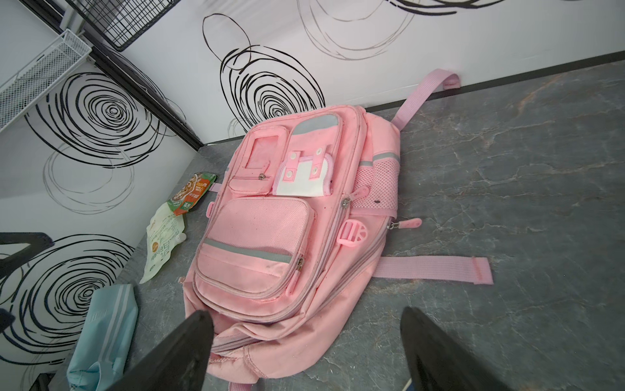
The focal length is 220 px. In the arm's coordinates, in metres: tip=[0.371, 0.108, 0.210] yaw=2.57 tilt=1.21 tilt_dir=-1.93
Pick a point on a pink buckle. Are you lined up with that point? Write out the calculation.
Pink buckle: at (352, 232)
Where the gripper would land, going straight down: (396, 357)
Offset right in the image ≈ -0.012 m
Offset up in the image ≈ 0.118 m
Image right, in the arm's axes = (cos(yaw), sin(yaw)) = (cos(2.57), sin(2.57)) = (-0.841, 0.541)
Image up, in the arm's axes = (-sin(yaw), cos(yaw)) = (-0.541, -0.841)
Move = offset right · image right + offset up · image up = -0.012 · (-0.841, 0.541) + 0.118 · (-0.541, -0.841) = (-0.054, -0.106) m
Goal = tip + move = (0.371, 0.108) + (-0.054, -0.106) = (0.317, 0.002) m
Distance to move = √((-0.054)² + (-0.106)²) = 0.119 m
Lined up (within 0.02 m)? 0.119 ≥ 0.02, so no
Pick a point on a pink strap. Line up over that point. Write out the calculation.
Pink strap: at (439, 76)
Where the gripper would land, going straight down: (396, 357)
Offset right in the image ≈ 0.168 m
Offset up in the image ≈ 0.334 m
Image right, in the arm's axes = (cos(yaw), sin(yaw)) = (cos(2.57), sin(2.57)) = (-0.841, 0.541)
Image up, in the arm's axes = (-sin(yaw), cos(yaw)) = (-0.541, -0.841)
Move = offset right · image right + offset up · image up = 0.168 · (-0.841, 0.541) + 0.334 · (-0.541, -0.841) = (-0.322, -0.190) m
Goal = tip + move = (0.371, 0.108) + (-0.322, -0.190) = (0.049, -0.082) m
Distance to move = √((-0.322)² + (-0.190)²) = 0.374 m
Lined up before the move (within 0.02 m)? 0.374 ≥ 0.02, so no
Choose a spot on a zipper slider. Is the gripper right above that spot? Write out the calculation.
Zipper slider: at (413, 223)
Where the gripper would land, going straight down: (396, 357)
Offset right in the image ≈ 0.059 m
Offset up in the image ≈ 0.130 m
Image right, in the arm's axes = (cos(yaw), sin(yaw)) = (cos(2.57), sin(2.57)) = (-0.841, 0.541)
Image up, in the arm's axes = (-sin(yaw), cos(yaw)) = (-0.541, -0.841)
Move = offset right · image right + offset up · image up = 0.059 · (-0.841, 0.541) + 0.130 · (-0.541, -0.841) = (-0.120, -0.077) m
Goal = tip + move = (0.371, 0.108) + (-0.120, -0.077) = (0.251, 0.031) m
Distance to move = √((-0.120)² + (-0.077)²) = 0.143 m
Lined up (within 0.02 m)? 0.143 ≥ 0.02, so no
